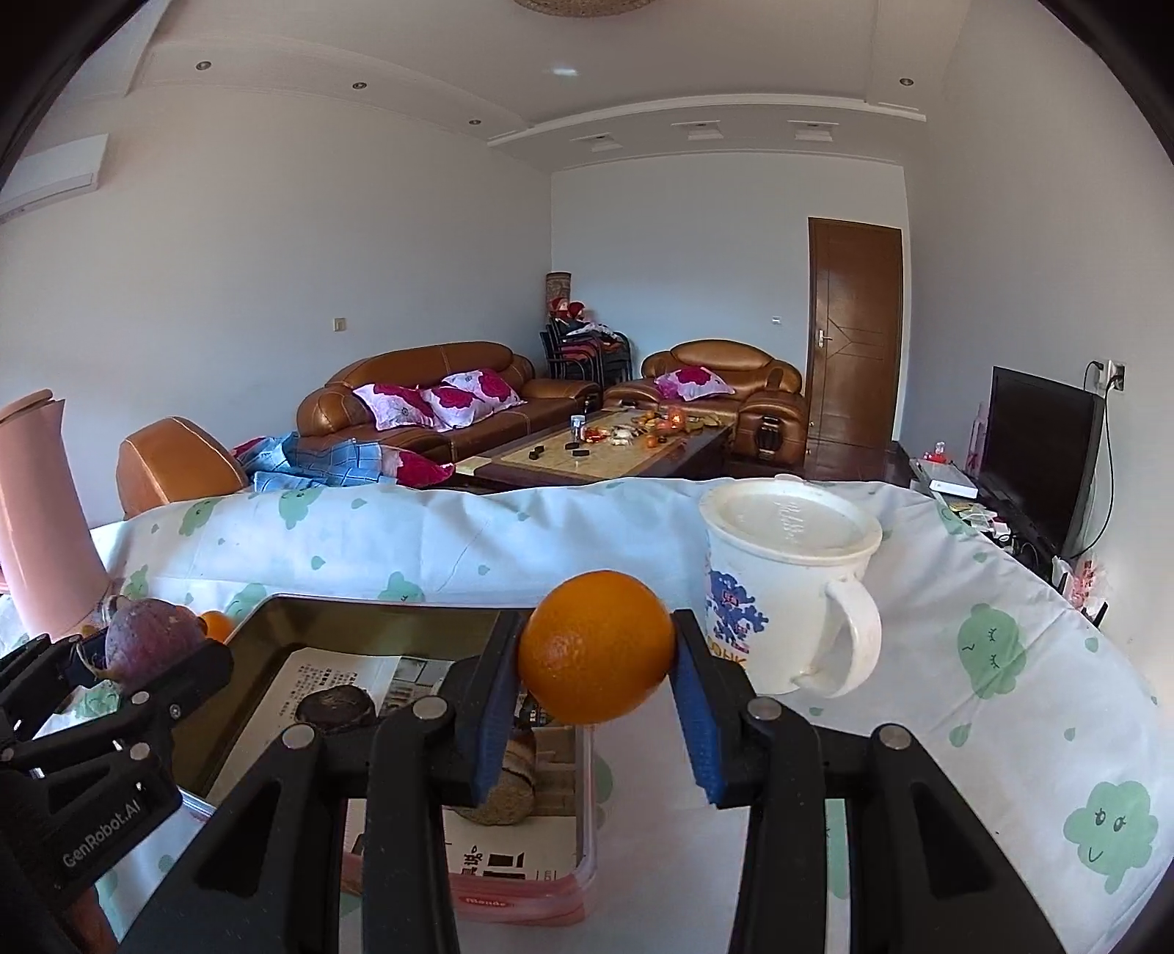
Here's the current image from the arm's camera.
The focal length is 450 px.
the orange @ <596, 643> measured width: 0.04 m
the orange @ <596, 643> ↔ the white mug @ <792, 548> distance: 0.13 m
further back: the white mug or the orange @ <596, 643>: the white mug
